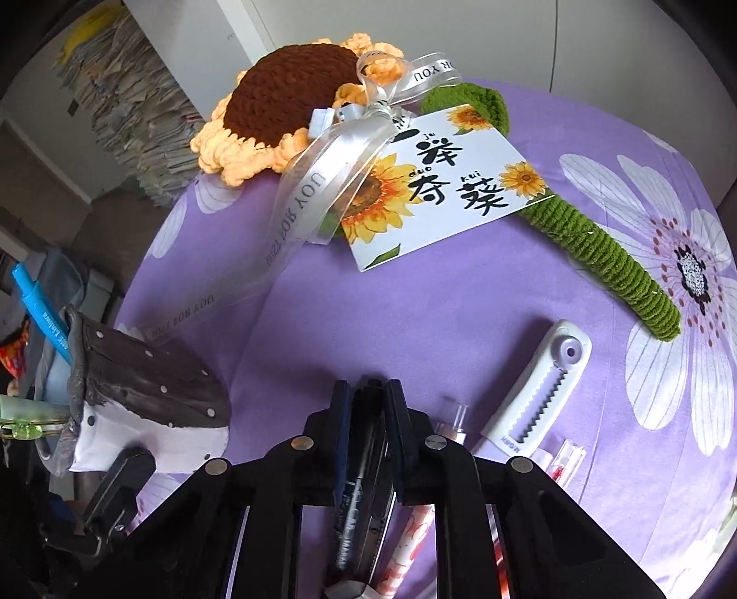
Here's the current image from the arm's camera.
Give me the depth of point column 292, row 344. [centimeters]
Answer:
14.8 centimeters.
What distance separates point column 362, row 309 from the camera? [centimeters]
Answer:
14.7 centimeters.
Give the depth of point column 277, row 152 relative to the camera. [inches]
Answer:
6.8 inches.
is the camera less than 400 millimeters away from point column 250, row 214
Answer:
Yes.
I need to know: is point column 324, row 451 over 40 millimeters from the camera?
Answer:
Yes.
